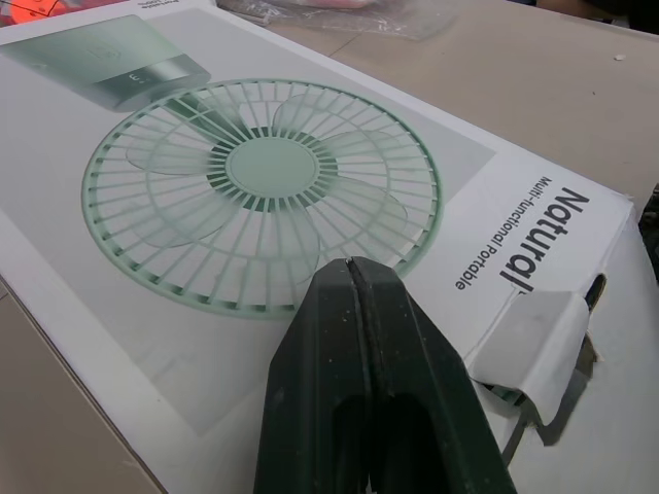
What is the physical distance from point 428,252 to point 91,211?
9.4cm

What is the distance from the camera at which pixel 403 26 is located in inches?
16.08

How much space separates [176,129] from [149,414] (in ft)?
0.304

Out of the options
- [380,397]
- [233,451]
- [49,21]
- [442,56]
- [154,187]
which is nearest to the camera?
[380,397]

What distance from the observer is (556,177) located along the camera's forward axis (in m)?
0.140

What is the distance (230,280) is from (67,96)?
0.101 m

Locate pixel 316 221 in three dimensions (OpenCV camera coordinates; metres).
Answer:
(-0.003, -0.007, 0.116)

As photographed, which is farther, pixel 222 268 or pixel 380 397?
pixel 222 268

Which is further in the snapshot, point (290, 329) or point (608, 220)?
point (608, 220)

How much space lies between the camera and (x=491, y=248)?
11.6 centimetres

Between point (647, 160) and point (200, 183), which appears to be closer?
point (200, 183)

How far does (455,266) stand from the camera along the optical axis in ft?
0.361

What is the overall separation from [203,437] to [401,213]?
0.079 meters

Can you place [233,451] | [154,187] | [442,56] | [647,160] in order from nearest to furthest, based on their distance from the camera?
1. [233,451]
2. [154,187]
3. [647,160]
4. [442,56]

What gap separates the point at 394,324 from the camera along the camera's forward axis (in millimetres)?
67

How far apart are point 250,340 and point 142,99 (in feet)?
0.341

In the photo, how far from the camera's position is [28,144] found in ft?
0.410

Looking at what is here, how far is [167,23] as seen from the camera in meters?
0.190

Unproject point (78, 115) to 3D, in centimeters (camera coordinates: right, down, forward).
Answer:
(-8.5, -4.5, 13.6)

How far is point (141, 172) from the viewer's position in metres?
0.122

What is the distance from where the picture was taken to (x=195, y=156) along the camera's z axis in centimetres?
12.9

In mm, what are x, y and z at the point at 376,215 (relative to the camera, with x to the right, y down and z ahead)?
(14, -9, 120)

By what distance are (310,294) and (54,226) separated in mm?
75
